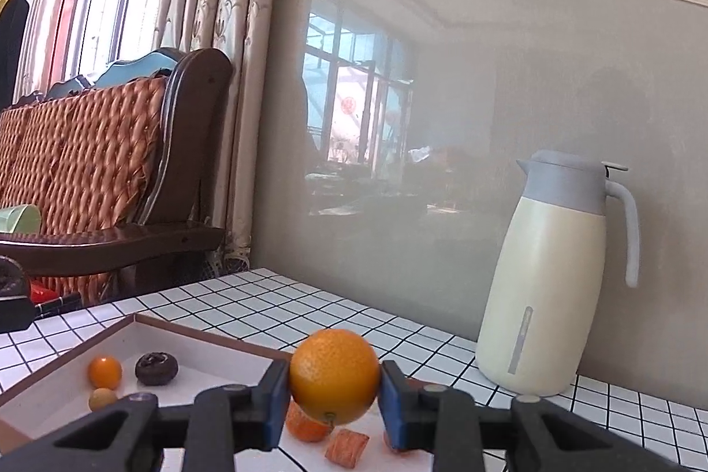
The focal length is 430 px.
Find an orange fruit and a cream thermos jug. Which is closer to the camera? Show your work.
Orange fruit: at (334, 375), depth ≈ 12.5 cm
Cream thermos jug: at (546, 289), depth ≈ 41.9 cm
Comparison: 12.5 < 41.9
Closer: orange fruit
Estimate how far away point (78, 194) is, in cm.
81.6
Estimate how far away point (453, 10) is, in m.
0.556
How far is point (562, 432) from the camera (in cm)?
7.6
